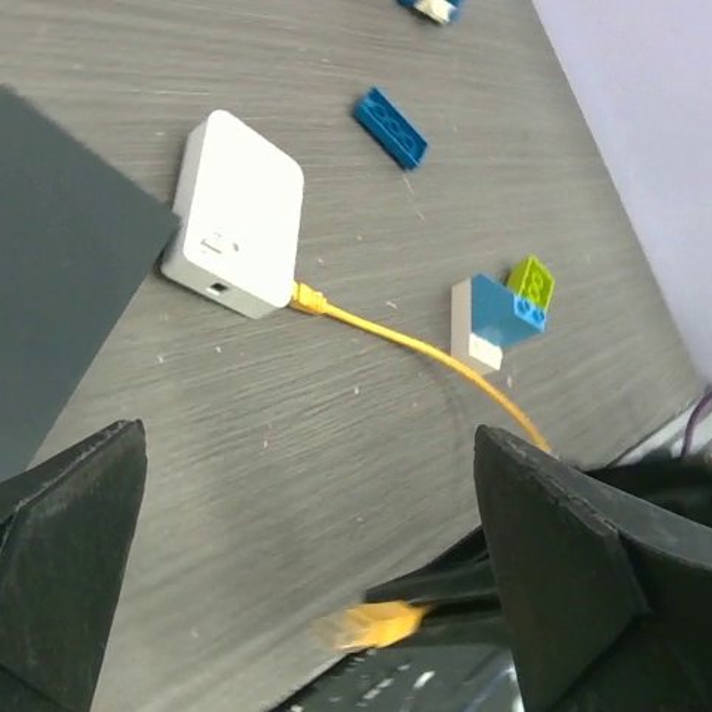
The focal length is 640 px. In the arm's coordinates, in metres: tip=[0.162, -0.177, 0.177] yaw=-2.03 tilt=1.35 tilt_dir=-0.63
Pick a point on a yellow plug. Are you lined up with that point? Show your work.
Yellow plug: at (373, 623)
Going straight down, the gripper lands at: (73, 530)
Gap right in the image ~ 0.062 m
Gap up in the image ~ -0.037 m
Image right, in the arm's axes = (cos(yaw), sin(yaw)) = (cos(-2.03), sin(-2.03)) = (-0.443, -0.896)
Image up, in the arm's axes = (-sin(yaw), cos(yaw)) = (0.896, -0.443)
Move = gap right * image right + gap up * image up = 0.062 * (-0.443, -0.896) + (-0.037) * (0.896, -0.443) = (-0.061, -0.039) m
New position = tip + move = (0.162, -0.177) + (-0.061, -0.039) = (0.101, -0.216) m
Length of the move = sqrt((-0.061)**2 + (-0.039)**2) = 0.072 m
Lined up (within 0.02 m)? 0.072 >= 0.02, so no
